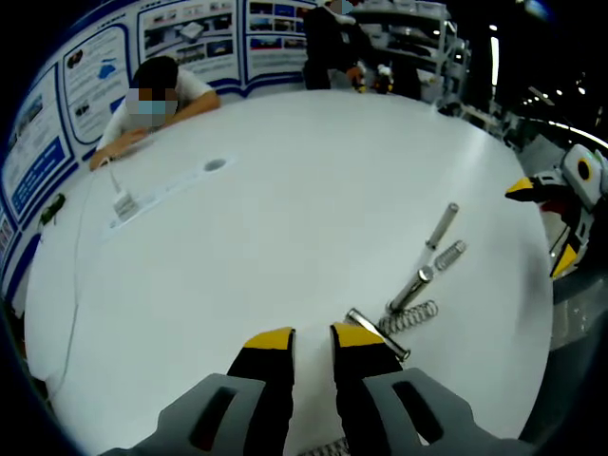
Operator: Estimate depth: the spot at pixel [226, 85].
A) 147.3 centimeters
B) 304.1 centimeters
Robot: A
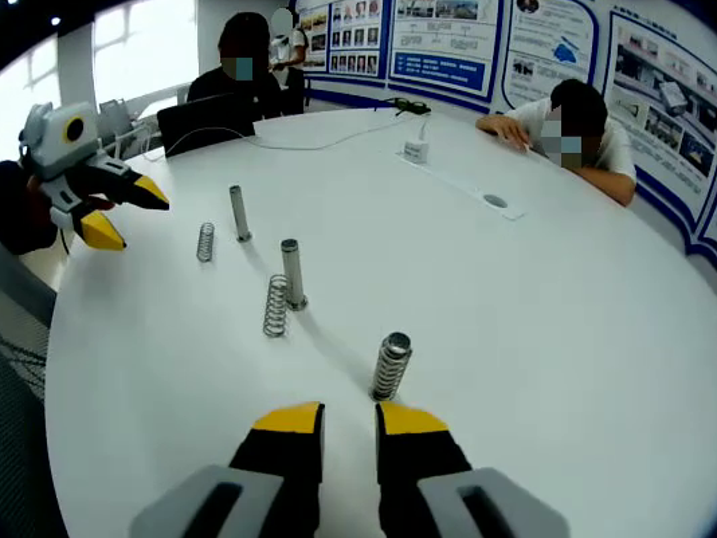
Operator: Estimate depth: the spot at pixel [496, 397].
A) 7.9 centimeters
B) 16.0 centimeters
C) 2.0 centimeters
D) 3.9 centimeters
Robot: B
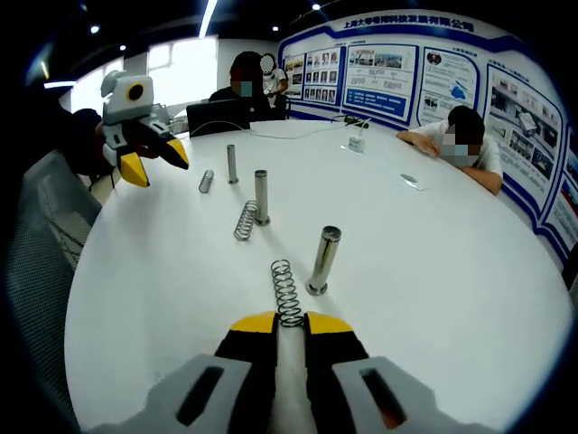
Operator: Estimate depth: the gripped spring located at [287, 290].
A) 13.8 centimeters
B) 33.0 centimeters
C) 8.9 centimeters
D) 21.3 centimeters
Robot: A
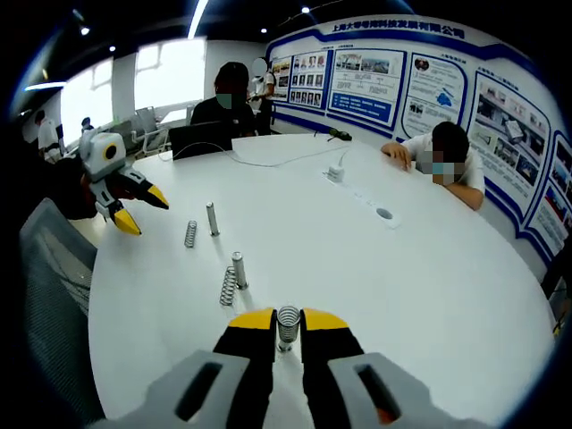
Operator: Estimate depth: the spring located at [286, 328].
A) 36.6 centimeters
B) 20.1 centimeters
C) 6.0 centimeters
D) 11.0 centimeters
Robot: D
